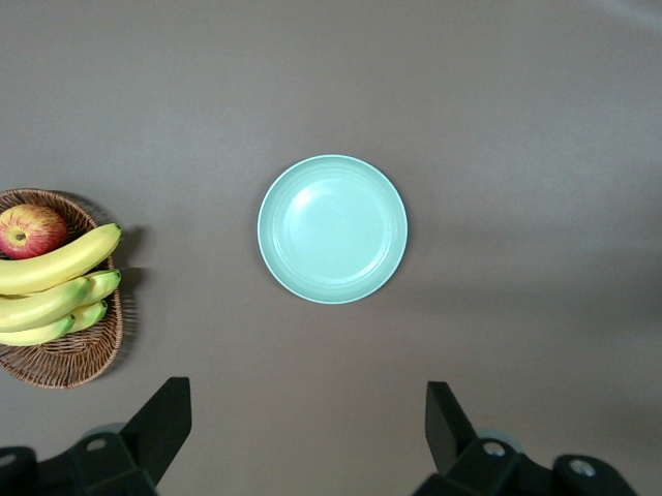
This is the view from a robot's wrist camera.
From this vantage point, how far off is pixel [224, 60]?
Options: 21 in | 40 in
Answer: 21 in
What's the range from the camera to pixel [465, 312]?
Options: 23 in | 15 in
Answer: 23 in
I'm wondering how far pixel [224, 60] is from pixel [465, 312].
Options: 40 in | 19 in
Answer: 19 in
